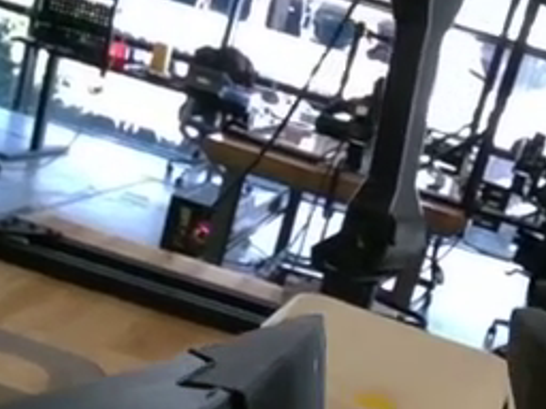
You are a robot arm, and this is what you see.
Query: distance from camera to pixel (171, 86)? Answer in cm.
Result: 364.3
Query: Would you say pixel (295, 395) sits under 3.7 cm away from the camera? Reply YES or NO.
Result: NO
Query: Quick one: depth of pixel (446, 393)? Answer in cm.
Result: 55.9
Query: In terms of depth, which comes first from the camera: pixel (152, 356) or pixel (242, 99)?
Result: pixel (152, 356)
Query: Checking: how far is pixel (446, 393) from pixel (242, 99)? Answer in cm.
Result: 311.1
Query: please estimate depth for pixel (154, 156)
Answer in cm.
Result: 397.4
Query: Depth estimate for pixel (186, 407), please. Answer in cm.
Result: 6.3
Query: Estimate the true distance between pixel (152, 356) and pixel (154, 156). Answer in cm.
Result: 344.9
